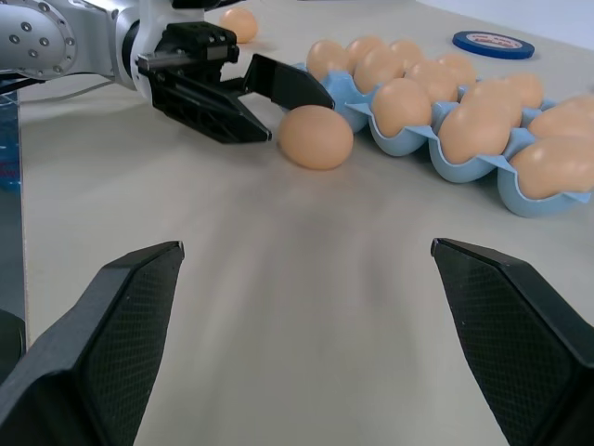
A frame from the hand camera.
Estimate, in the real 3D scene, the distance from the spot at pixel column 537, row 96 to the spot at pixel column 245, row 313. Roughly is fine. Reply in plain English.
The segment joining the spot at pixel column 537, row 96 and the spot at pixel column 245, row 313 has a length of 0.27 m.
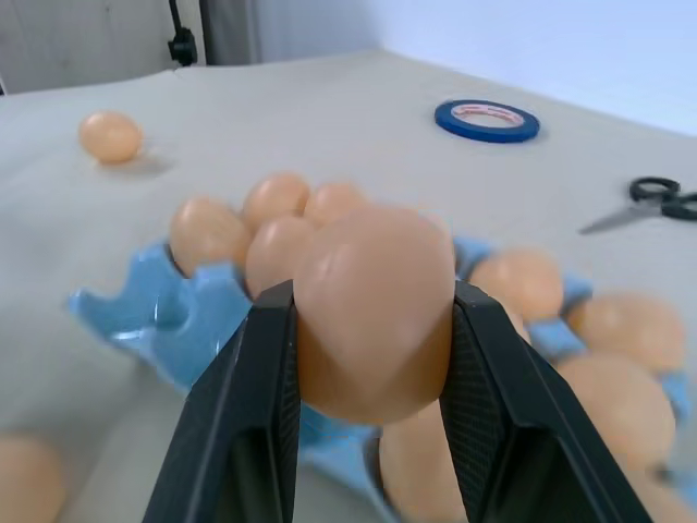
Estimate, in the real 3D scene, the distance from the spot at pixel column 270, row 343 to the spot at pixel column 184, row 251. Roughly is fine. Reply in plain English.
The segment joining the spot at pixel column 270, row 343 and the spot at pixel column 184, row 251 has a length of 0.15 m.
